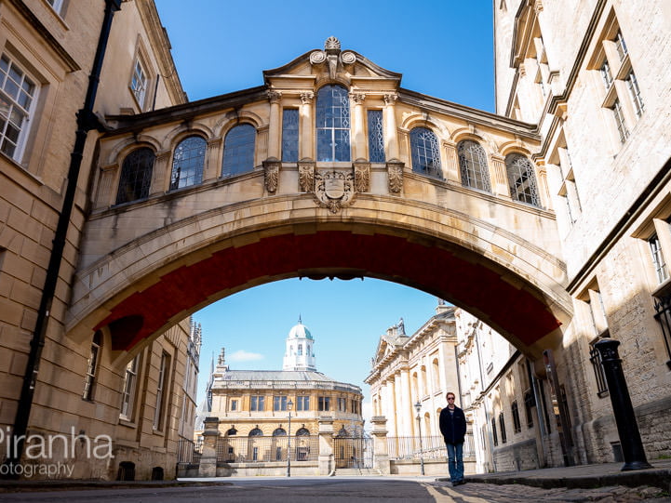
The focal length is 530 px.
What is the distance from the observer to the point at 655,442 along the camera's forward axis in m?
7.53

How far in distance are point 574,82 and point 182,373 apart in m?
15.8

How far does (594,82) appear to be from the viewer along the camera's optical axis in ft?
32.9

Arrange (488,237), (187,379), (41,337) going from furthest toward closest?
(187,379)
(488,237)
(41,337)

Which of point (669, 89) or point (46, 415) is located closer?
point (669, 89)

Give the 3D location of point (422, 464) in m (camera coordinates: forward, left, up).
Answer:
(28.69, -4.77, -11.61)

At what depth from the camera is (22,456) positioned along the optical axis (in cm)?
964

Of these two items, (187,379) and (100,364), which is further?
(187,379)

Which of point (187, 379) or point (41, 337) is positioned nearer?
point (41, 337)

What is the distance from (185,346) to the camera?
19.8 m

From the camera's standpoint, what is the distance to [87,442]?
11848mm

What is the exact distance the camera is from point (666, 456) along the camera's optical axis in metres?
7.09

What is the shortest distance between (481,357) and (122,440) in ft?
63.4

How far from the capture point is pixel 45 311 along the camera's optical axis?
1056 centimetres

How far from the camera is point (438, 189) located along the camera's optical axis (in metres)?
12.8

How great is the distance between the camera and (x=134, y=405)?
14911 millimetres

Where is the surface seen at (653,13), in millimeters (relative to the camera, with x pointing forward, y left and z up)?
(7448, -4521, 3384)

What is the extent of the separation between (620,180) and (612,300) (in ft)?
7.01

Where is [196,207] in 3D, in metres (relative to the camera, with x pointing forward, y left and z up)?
(12.62, 3.31, 1.05)

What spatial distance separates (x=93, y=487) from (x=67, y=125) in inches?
322

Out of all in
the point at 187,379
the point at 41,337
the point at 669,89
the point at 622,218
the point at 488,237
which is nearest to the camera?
the point at 669,89

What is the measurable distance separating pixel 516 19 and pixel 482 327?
15161 mm

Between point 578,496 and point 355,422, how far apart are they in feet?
245
